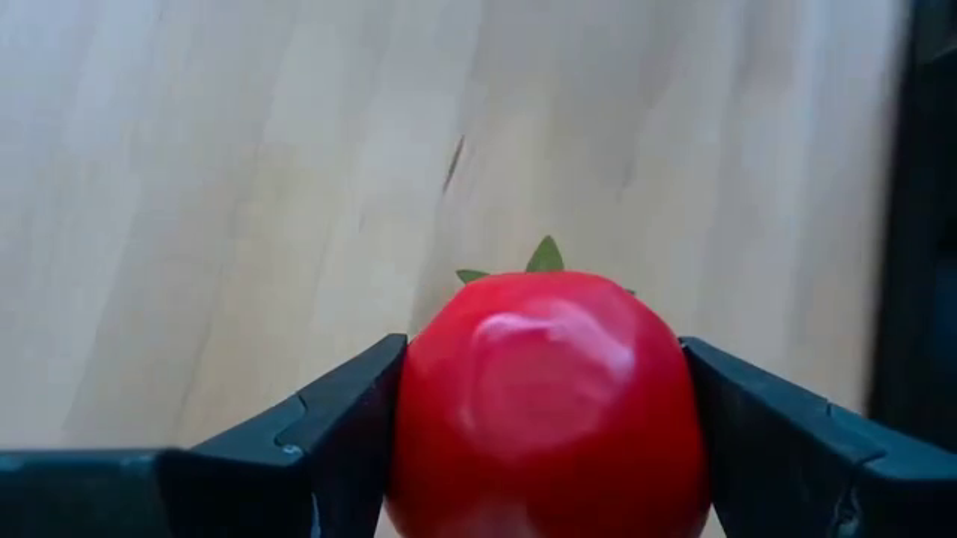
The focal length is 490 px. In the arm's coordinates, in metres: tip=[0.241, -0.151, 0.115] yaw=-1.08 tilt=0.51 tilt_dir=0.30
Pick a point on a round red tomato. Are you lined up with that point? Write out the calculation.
Round red tomato: at (546, 395)
Spot straight below the gripper: (527, 358)
Offset right in the picture ≈ -0.003 m
Offset up in the picture ≈ -0.005 m
Picture right, in the arm's axes = (cos(yaw), sin(yaw)) = (cos(-1.08), sin(-1.08)) = (0.471, -0.882)
Picture up, in the arm's axes = (-sin(yaw), cos(yaw)) = (0.882, 0.471)
Move = offset right * picture right + offset up * picture up = -0.003 * (0.471, -0.882) + (-0.005) * (0.882, 0.471) = (-0.006, 0.000) m
Target = tip + move = (0.241, -0.151) + (-0.006, 0.000) = (0.235, -0.151) m
Distance to move = sqrt((-0.006)^2 + 0.000^2) = 0.006 m
Lined up (within 0.02 m)? 0.006 < 0.02, so yes
